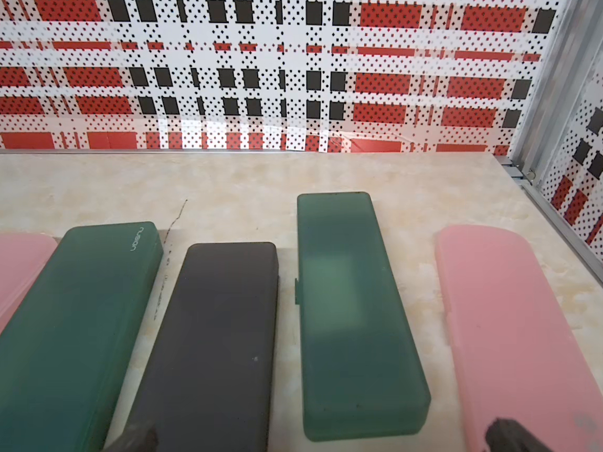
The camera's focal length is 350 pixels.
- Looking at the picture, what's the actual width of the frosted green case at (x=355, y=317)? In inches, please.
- 2.7 inches.
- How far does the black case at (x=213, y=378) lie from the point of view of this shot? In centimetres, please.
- 19.8 centimetres.
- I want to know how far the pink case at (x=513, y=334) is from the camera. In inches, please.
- 9.9 inches.
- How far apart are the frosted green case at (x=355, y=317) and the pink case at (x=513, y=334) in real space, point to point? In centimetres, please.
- 11.8 centimetres.
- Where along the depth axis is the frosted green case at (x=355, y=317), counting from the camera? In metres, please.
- 0.230 metres.
